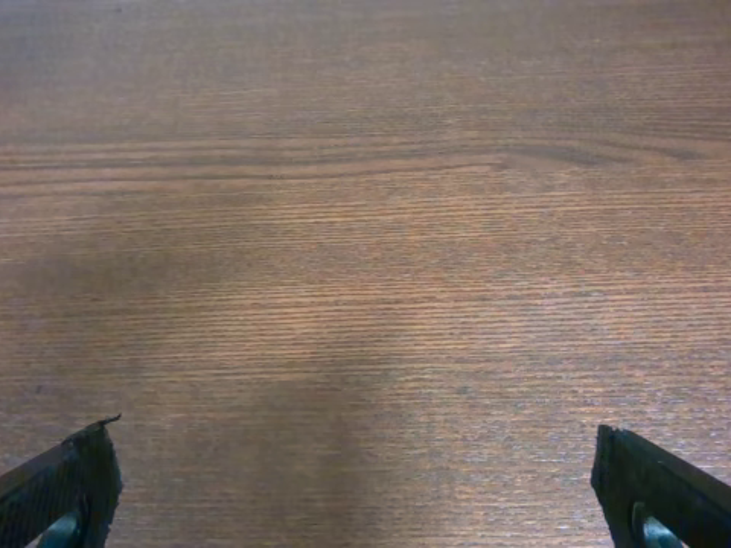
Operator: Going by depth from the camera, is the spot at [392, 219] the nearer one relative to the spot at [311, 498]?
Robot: no
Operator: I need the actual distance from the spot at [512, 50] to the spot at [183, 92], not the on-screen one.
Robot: 0.196 m
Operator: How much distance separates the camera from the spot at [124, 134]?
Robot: 0.269 m
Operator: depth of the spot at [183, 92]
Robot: 0.285 m
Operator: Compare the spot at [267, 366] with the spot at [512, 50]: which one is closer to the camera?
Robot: the spot at [267, 366]
